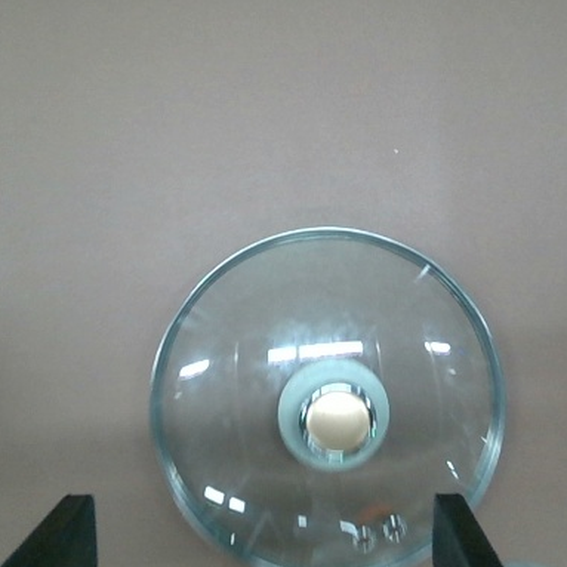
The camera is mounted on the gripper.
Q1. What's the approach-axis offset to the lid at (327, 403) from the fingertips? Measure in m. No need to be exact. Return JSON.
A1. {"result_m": 0.17}

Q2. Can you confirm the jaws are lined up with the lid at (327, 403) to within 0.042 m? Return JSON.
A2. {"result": true}

